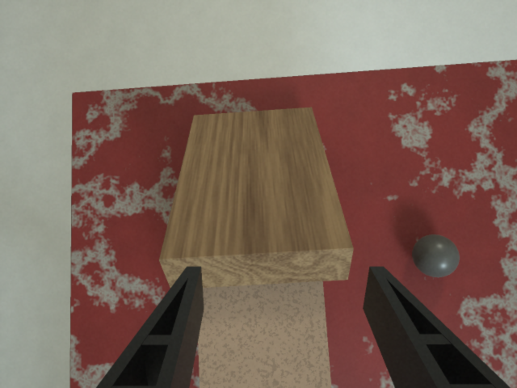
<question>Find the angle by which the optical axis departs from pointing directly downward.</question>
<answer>8 degrees.</answer>
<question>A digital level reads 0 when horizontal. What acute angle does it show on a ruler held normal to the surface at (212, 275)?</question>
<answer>41 degrees.</answer>
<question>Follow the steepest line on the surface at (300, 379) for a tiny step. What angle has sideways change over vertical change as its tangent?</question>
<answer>90 degrees.</answer>
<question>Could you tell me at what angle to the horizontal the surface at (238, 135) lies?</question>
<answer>41 degrees.</answer>
